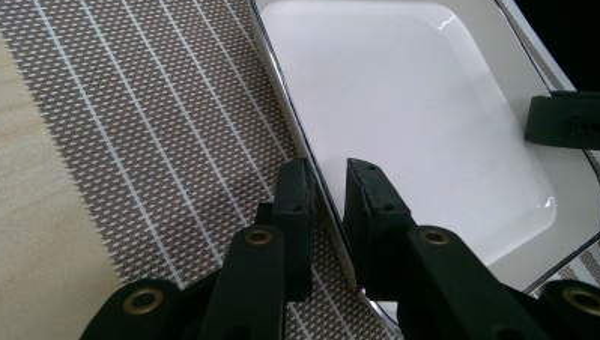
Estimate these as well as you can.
Which is farther out, pixel (447, 36) or pixel (69, 264)?
pixel (447, 36)
In this picture, how far from the camera is pixel (524, 75)? Answer in centimeters. Round it. Digits only.
18
Of the two, pixel (2, 209) and pixel (239, 17), which one is farther back?
pixel (239, 17)
please estimate depth for pixel (29, 9)
Answer in centimeters. Round it. Digits only.
10
depth of pixel (325, 211)
Answer in centimeters. Round it. Digits only.
10
Not the pixel distance, the real one: how far is pixel (29, 9) from pixel (524, 75)? Answer in centimeters. Round it. Digits only.
22
